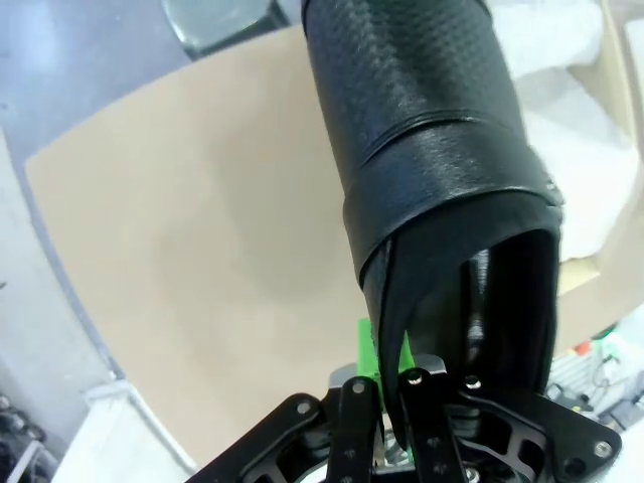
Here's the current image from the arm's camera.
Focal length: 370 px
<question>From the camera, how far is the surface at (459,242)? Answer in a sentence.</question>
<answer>Judging by eye, the surface at (459,242) is 8.8 cm from the camera.</answer>
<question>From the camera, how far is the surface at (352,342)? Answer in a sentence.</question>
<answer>Judging by eye, the surface at (352,342) is 49.4 cm from the camera.</answer>
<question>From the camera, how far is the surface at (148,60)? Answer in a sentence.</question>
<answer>Judging by eye, the surface at (148,60) is 111.4 cm from the camera.</answer>
